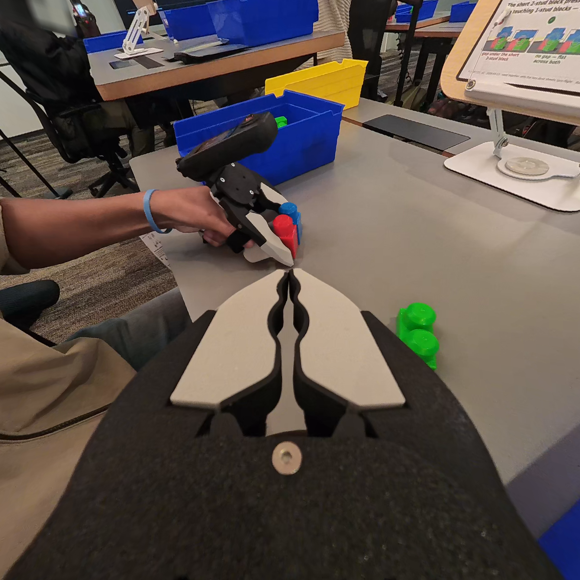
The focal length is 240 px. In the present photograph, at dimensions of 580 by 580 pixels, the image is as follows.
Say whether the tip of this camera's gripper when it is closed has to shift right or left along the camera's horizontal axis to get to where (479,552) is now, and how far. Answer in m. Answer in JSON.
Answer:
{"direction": "right", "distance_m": 0.030}

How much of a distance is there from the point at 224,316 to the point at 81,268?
6.489 feet

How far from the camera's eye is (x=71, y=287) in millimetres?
1463

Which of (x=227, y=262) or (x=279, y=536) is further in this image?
(x=227, y=262)

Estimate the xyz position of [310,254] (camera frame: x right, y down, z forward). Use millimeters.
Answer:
(31, -53, 363)

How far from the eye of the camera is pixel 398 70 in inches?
141.58

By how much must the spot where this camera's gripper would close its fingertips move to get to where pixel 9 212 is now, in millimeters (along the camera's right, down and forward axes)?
(-372, -94, 180)

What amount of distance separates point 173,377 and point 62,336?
1.629 metres

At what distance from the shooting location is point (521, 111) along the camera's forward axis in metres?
0.343

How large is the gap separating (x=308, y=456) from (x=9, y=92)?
5486 mm

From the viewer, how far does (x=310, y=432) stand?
0.215 meters

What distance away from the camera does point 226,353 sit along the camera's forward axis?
7.7cm

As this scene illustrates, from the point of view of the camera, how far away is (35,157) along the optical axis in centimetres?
303.2

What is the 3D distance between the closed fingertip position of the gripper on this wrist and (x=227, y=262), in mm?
247

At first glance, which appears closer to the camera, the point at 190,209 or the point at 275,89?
the point at 190,209

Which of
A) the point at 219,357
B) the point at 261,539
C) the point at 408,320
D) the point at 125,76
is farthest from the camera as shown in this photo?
the point at 125,76

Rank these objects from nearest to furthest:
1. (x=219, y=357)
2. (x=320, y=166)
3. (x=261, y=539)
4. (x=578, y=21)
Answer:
1. (x=261, y=539)
2. (x=219, y=357)
3. (x=578, y=21)
4. (x=320, y=166)

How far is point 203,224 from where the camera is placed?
0.325 meters

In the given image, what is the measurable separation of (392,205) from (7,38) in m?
2.072

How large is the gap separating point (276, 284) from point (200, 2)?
173.36 inches

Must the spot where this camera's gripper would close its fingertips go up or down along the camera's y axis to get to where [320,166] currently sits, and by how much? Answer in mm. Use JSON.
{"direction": "up", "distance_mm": 260}

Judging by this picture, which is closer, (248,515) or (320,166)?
(248,515)

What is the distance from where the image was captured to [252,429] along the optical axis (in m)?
0.220

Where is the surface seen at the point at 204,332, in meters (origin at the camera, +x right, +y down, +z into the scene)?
(-0.030, 0.015, 0.085)

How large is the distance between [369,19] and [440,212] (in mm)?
1473

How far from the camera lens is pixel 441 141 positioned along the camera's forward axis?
21.86 inches

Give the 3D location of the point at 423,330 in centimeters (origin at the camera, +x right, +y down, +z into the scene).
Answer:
(13.2, 3.9, 24.0)
